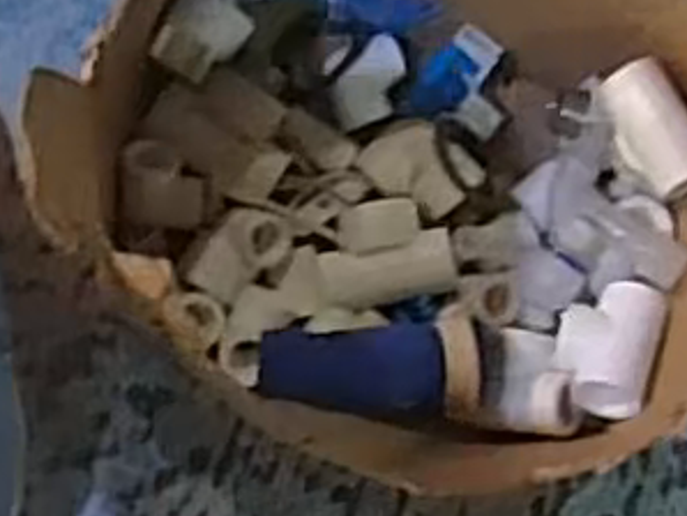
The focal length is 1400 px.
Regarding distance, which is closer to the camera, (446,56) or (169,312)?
(169,312)

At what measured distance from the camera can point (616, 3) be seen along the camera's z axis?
2.165 feet

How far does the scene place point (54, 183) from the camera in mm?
590

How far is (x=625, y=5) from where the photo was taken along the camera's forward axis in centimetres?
66.3

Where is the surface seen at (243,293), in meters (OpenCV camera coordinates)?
(-0.050, 0.018, 0.720)

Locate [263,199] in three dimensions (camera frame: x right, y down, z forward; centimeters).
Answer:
(-4.0, -3.0, 72.6)

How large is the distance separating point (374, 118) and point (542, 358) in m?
0.16

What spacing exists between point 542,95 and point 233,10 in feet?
0.57

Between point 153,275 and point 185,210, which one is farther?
point 185,210

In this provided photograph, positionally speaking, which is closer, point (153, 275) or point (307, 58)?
point (153, 275)

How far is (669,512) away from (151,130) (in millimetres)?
359

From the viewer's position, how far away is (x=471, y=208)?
74.6cm

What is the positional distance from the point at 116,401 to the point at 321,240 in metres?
0.14

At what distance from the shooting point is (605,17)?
685mm

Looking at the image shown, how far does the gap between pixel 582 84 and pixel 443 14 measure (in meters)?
0.08

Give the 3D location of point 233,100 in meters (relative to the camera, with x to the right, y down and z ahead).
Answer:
(-0.054, -0.079, 0.724)

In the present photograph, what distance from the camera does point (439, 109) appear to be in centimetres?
76.8

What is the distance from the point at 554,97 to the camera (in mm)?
769

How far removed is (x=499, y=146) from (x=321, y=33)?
117 mm

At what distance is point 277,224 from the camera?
72.7 centimetres

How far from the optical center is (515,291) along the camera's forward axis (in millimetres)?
742
